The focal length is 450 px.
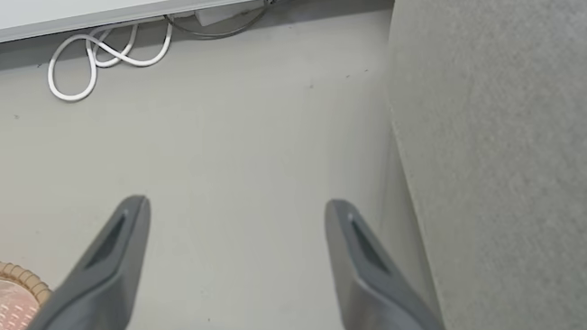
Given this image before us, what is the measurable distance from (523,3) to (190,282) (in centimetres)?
35.8

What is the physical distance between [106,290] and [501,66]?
18.0cm

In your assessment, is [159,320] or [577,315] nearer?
[577,315]

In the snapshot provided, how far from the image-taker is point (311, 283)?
0.422 m

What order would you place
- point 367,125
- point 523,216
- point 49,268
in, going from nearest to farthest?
point 523,216, point 49,268, point 367,125

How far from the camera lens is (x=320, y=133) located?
1.777ft

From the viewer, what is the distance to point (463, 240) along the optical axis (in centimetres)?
23.2

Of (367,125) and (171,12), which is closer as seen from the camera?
(367,125)

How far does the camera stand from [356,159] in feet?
1.690

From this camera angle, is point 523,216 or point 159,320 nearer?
point 523,216

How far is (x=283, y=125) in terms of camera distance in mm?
555

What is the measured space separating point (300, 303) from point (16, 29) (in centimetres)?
56.1

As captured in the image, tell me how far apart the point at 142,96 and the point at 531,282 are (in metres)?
0.548

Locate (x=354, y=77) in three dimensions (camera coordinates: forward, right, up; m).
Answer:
(0.601, 0.078, 0.116)

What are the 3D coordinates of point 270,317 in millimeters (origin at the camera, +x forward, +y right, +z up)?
(401, -23, -142)

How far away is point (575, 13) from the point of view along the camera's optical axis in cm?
16.0

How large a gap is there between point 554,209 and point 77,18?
63.9 centimetres

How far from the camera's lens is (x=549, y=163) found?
0.163m

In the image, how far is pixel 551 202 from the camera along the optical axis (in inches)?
6.33

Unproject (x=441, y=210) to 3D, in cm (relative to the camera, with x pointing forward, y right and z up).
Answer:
(26.3, 8.4, -2.7)

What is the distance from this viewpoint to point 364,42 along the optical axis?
0.643m

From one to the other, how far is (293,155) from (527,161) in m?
0.360

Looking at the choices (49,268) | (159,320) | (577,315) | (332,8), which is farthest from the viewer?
(332,8)
